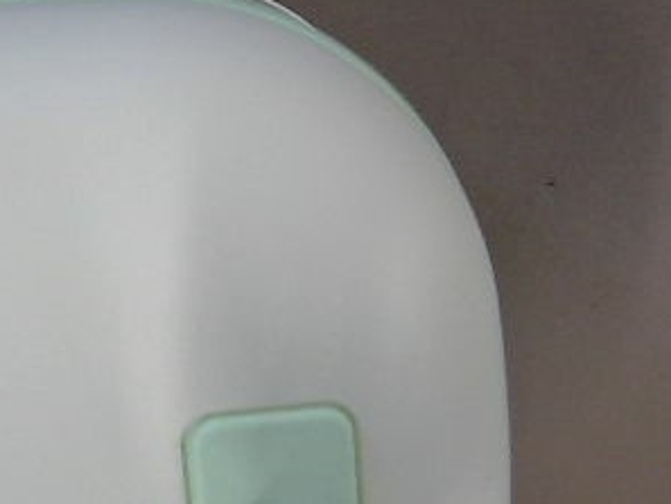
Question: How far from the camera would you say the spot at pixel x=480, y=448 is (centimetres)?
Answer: 16.9 cm.

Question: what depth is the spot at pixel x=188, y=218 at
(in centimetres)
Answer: 14.7 cm.

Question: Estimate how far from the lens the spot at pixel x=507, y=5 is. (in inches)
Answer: 12.7 in.

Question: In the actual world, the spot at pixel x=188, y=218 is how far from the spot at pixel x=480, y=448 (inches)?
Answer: 2.4 in.

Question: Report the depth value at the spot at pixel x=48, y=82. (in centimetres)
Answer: 14.7 cm.

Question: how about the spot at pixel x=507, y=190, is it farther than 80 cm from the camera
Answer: No.

